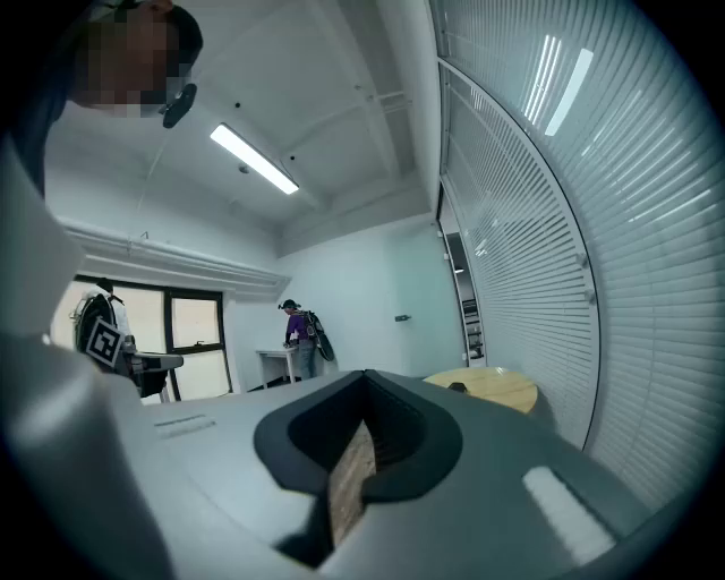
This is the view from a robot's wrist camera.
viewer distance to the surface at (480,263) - 1.14 m
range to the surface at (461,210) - 1.27 m
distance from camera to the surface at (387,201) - 2.62 m
